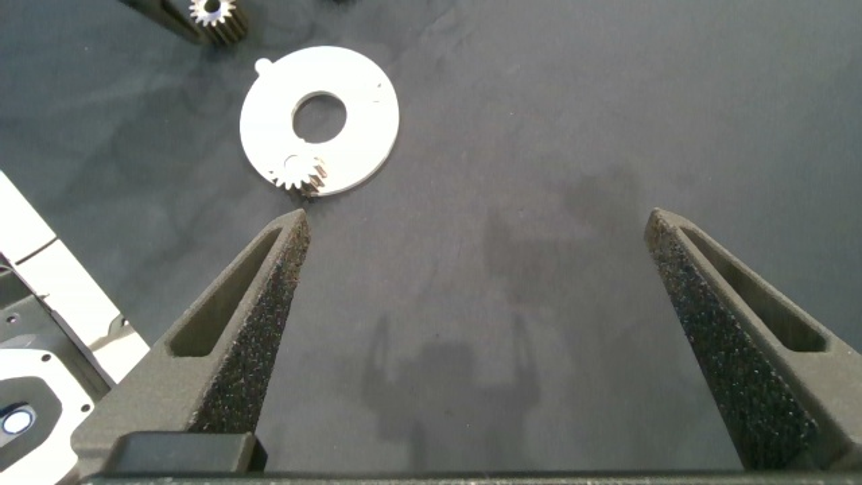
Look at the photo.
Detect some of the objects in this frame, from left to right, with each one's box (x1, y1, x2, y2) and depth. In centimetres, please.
- black plastic part: [71, 210, 308, 477]; 7.3 cm
- black plastic part: [104, 432, 267, 476]; 6.2 cm
- white ring disc: [240, 46, 400, 195]; 37.2 cm
- small metal gear: [268, 155, 327, 198]; 35.3 cm
- black plastic part: [645, 209, 862, 470]; 7.2 cm

